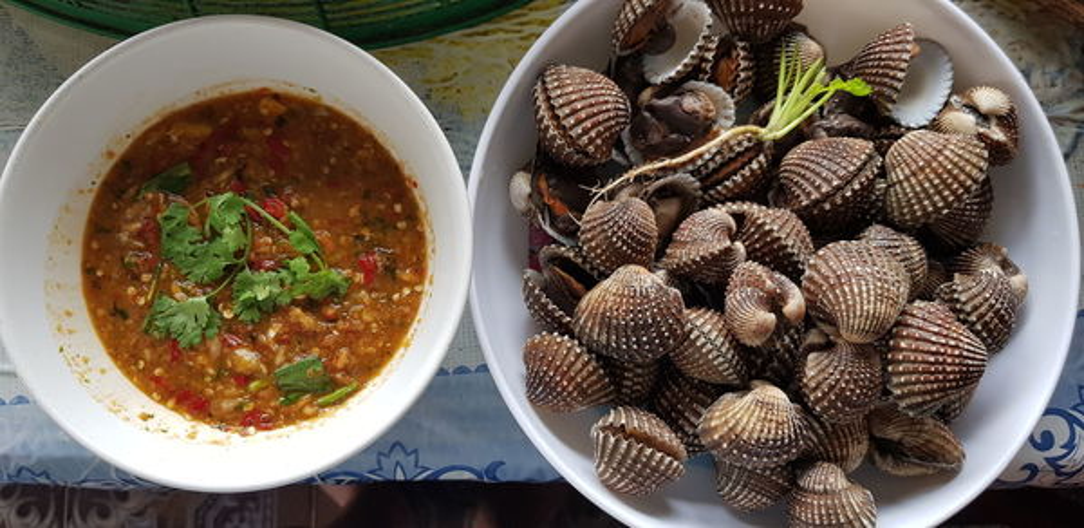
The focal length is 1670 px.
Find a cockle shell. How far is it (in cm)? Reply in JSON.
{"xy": [931, 358], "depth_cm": 50.4}
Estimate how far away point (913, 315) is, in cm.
51.2
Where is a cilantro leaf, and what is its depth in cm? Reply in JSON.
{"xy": [183, 320], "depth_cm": 51.8}
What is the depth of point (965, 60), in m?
0.535
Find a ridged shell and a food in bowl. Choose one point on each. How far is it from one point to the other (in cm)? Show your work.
Ridged shell: at (631, 317), depth ≈ 50.2 cm
Food in bowl: at (255, 259), depth ≈ 52.1 cm
Difference in the image plane ≈ 11.8 cm
Depth difference = 52.1 - 50.2 = 1.9 cm
Distance = sqrt(difference in the image plane^2 + depth difference^2) = sqrt(11.8^2 + 1.9^2) = 12.0 cm
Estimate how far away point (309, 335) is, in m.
0.523
